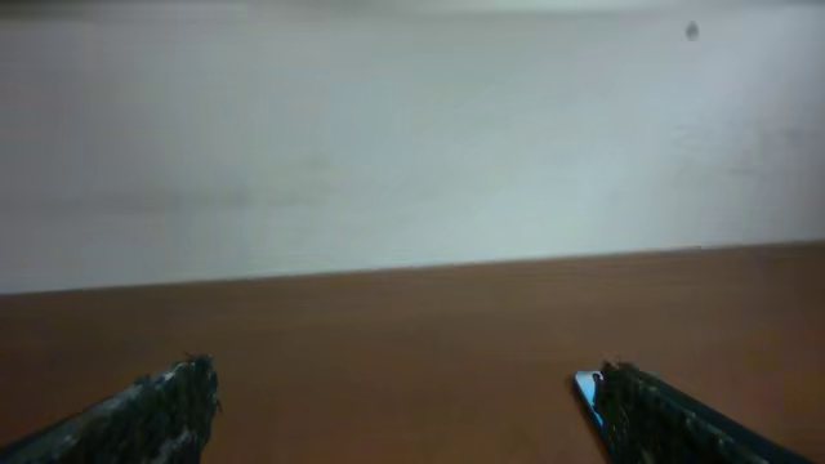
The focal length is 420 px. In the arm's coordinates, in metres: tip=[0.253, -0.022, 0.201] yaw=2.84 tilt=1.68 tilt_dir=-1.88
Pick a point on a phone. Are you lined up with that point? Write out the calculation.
Phone: at (587, 387)
Spot straight below the gripper: below the image
Offset right in the image ≈ 0.154 m
Offset up in the image ≈ 0.238 m
Image right, in the arm's axes = (cos(yaw), sin(yaw)) = (cos(2.84), sin(2.84)) = (-0.955, 0.297)
Image up, in the arm's axes = (-sin(yaw), cos(yaw)) = (-0.297, -0.955)
Move = offset right × image right + offset up × image up = 0.154 × (-0.955, 0.297) + 0.238 × (-0.297, -0.955) = (-0.218, -0.182) m
Target = tip + move = (0.253, -0.022) + (-0.218, -0.182) = (0.035, -0.204) m
Distance to move = √((-0.218)² + (-0.182)²) = 0.284 m
Lined up (within 0.02 m)? 0.284 ≥ 0.02, so no
